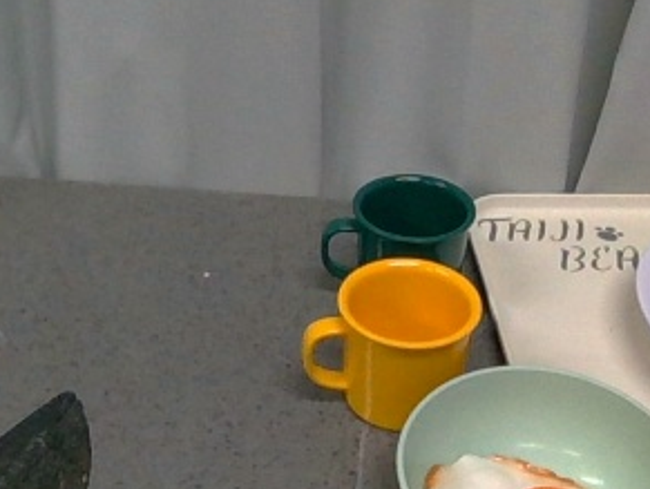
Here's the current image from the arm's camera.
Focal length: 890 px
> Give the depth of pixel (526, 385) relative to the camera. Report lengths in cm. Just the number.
44.7
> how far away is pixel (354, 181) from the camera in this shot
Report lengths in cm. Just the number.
69.9
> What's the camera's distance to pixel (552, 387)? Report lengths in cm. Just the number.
44.5
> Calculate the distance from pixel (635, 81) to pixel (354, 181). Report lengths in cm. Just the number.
22.1
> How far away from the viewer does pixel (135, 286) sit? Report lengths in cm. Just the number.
60.1
